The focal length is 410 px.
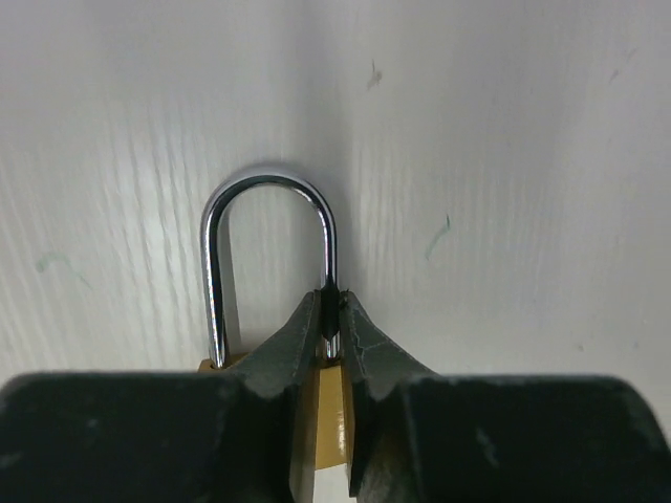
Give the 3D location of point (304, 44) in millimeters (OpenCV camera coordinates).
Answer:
(-9, -63, 123)

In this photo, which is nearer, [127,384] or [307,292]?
[127,384]

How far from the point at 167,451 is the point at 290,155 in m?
0.113

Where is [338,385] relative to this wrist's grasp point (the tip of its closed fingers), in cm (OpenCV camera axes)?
(0.3, 3.3, 0.4)

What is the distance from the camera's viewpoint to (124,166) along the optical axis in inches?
5.10

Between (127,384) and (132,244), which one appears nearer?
(127,384)

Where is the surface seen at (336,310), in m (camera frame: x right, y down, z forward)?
(0.000, 0.021, 0.147)

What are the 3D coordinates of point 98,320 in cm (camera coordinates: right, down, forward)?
(-8.6, 2.4, 14.6)

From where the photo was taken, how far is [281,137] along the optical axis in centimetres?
13.2

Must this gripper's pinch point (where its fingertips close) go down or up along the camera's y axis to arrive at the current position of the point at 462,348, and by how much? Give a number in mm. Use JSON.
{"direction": "down", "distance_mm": 22}

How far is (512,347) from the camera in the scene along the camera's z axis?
0.169 meters

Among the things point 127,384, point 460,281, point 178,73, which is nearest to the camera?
point 127,384

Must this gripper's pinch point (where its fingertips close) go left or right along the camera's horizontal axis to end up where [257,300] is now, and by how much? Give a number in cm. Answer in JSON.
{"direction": "left", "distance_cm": 2.7}

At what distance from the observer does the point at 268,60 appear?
0.124 meters

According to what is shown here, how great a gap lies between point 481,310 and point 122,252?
13.5 cm

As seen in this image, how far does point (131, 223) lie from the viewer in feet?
0.446

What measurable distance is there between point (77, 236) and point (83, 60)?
55 mm

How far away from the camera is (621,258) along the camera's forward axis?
0.160 m

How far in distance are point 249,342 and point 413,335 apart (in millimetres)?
64

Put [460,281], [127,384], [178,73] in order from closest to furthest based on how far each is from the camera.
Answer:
1. [127,384]
2. [178,73]
3. [460,281]

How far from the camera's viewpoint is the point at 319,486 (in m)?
0.184

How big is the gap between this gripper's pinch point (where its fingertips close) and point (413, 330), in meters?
0.037

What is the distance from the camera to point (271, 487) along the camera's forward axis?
56mm

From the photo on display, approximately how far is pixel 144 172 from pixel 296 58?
0.060 meters

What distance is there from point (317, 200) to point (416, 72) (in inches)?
2.02

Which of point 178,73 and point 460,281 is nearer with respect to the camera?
point 178,73

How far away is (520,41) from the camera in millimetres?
129
